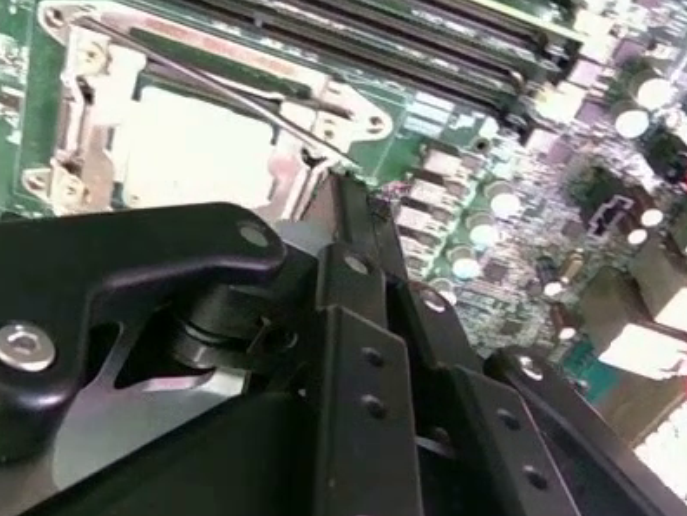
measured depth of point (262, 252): 4 inches
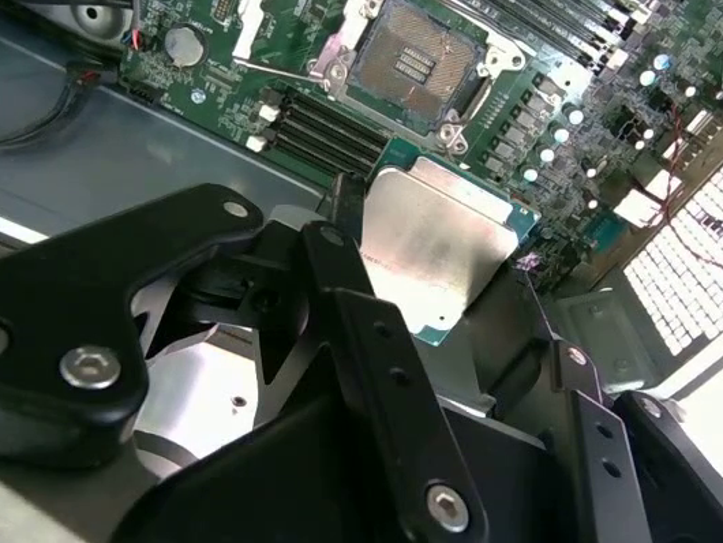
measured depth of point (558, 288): 14 inches
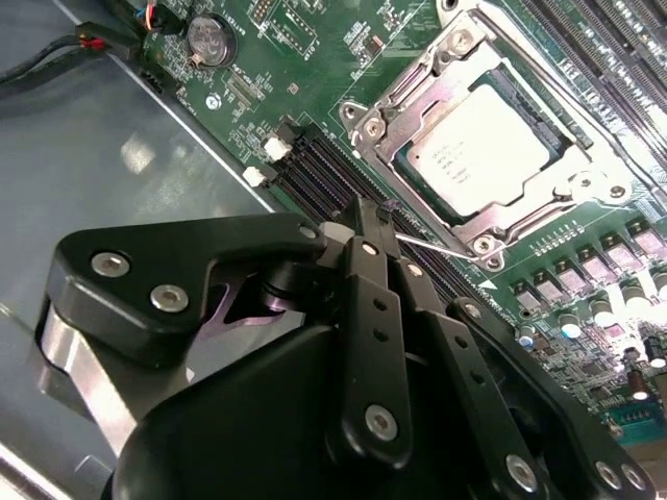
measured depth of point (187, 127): 8 inches
